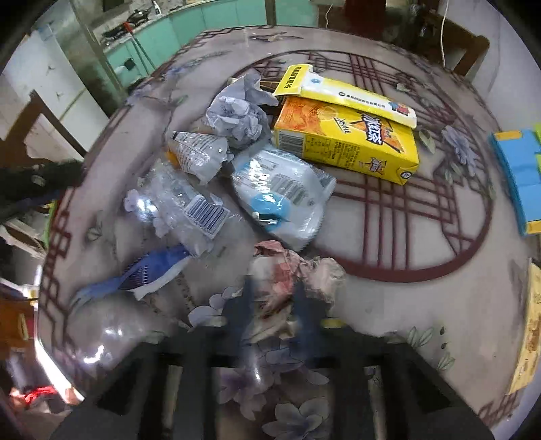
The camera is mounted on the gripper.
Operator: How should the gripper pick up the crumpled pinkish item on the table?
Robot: It should close gently around the middle of the crumpled item and lift it straight up.
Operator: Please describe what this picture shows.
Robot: A table with a floral and striped covering holds crumpled wrappers and a yellow box, with the blurred dark jaws of a gripper visible in the foreground.
Operator: From the camera's point of view, is point (x=258, y=251) more than 7 centimeters away? Answer yes or no.
Robot: yes
Operator: Distance of the point at pixel (x=344, y=142) from the lens in cm? Round it.
Robot: 16 centimeters
Operator: the crumpled pinkish paper at pixel (x=290, y=267) or the crumpled grey paper at pixel (x=236, y=114) nearer to camera
Robot: the crumpled pinkish paper
Operator: Find the real distance, not the image one, between the point at pixel (x=344, y=142) and point (x=166, y=302). Answer in cm. Round it.
Robot: 20 centimeters
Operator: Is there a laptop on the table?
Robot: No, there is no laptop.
